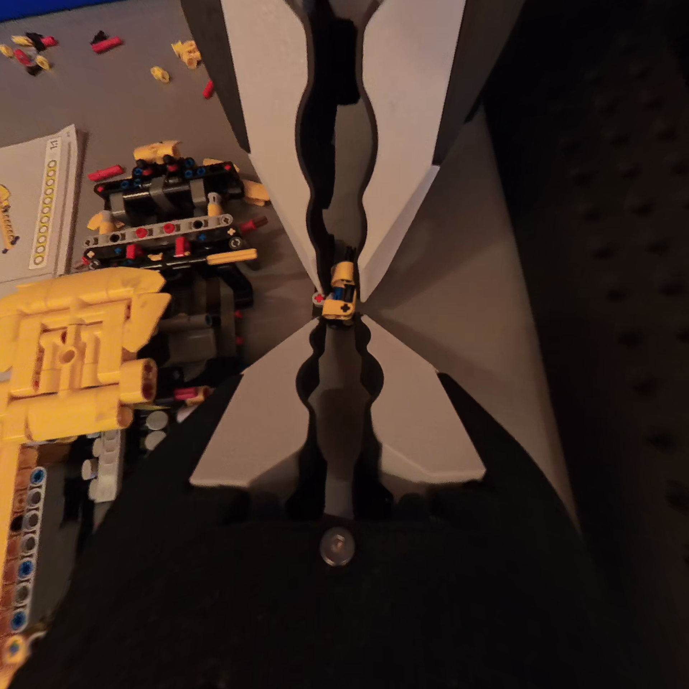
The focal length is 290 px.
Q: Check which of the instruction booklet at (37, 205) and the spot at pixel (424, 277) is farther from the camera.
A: The instruction booklet at (37, 205)
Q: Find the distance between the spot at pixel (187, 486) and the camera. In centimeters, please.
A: 6.2 centimeters
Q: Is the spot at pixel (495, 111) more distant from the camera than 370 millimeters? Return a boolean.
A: False
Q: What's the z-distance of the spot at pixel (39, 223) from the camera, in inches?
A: 8.0 inches
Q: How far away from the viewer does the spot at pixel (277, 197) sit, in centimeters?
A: 11.2 centimeters
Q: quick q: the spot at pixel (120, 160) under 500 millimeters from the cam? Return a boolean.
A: True
